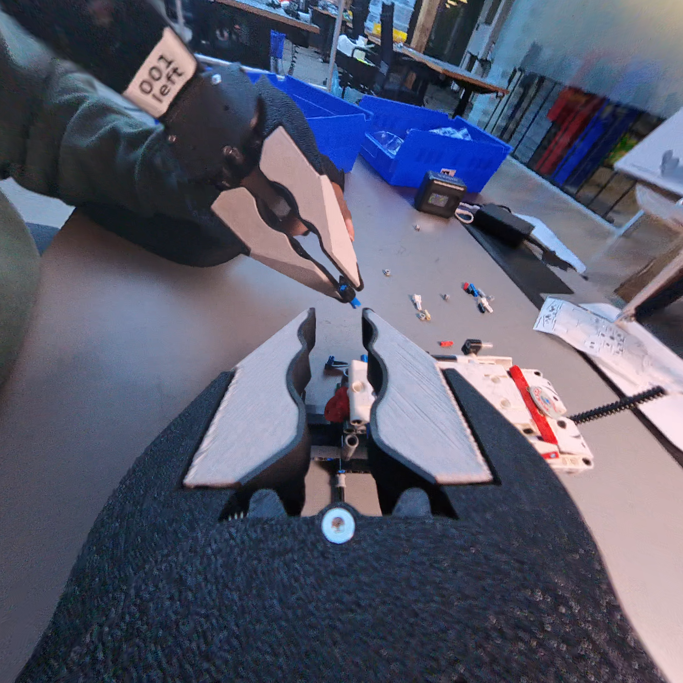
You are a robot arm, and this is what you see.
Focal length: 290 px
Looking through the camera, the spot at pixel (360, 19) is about 325.9 centimetres away.
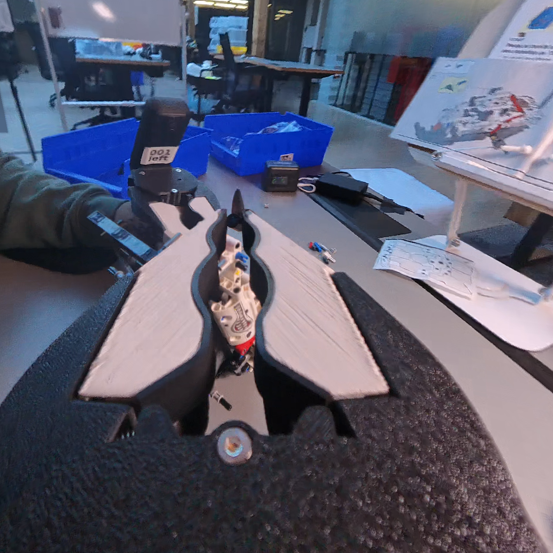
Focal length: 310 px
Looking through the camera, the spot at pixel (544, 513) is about 28.2 centimetres away.
